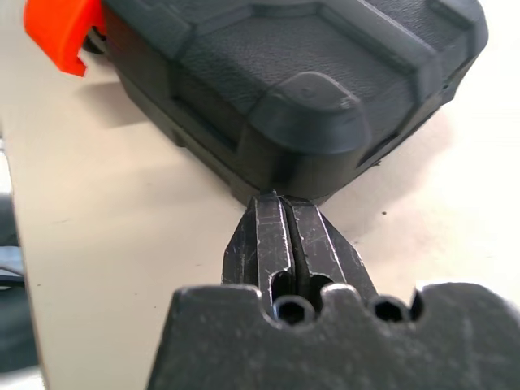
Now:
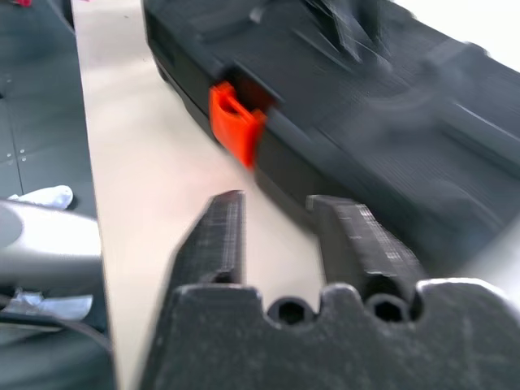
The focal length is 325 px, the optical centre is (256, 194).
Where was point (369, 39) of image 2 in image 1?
out of view
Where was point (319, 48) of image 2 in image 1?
out of view
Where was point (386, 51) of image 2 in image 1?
out of view
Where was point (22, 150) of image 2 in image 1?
out of view
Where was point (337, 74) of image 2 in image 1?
out of view
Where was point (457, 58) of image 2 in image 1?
out of view
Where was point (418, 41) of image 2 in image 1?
out of view
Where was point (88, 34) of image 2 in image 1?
out of view
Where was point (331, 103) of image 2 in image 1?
out of view
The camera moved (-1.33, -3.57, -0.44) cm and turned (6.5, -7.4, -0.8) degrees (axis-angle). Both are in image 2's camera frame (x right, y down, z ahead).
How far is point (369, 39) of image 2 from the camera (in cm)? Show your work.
Match in image 1: out of view, so can't triangulate
Depth by eye ~ 15.5 cm
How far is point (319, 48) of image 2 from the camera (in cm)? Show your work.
Match in image 1: out of view, so can't triangulate
Depth by eye ~ 15.4 cm
